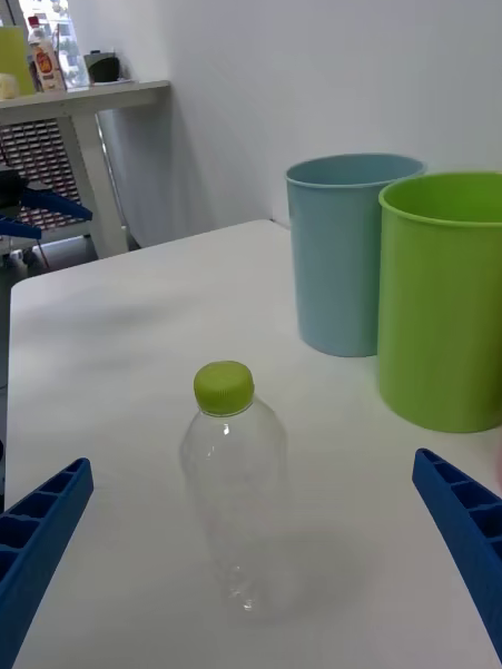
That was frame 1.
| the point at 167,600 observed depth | 327 mm |
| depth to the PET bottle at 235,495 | 239 mm |
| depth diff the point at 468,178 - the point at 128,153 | -1850 mm |
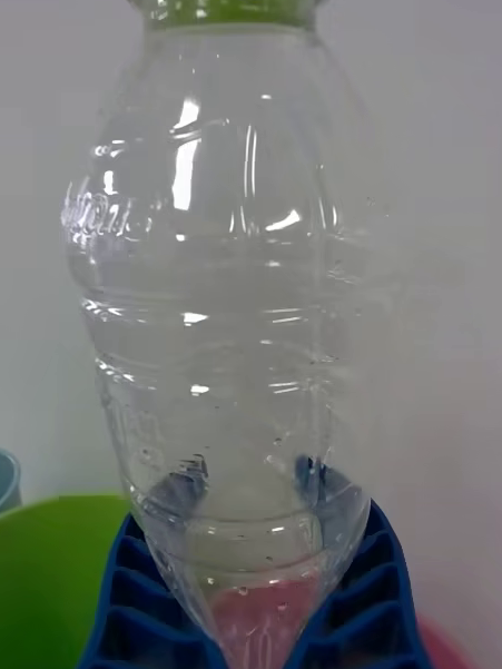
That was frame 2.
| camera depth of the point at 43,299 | 435 mm |
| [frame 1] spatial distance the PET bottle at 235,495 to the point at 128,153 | 2397 mm |
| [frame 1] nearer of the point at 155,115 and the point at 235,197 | The point at 235,197 |
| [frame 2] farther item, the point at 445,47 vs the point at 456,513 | The point at 456,513 |
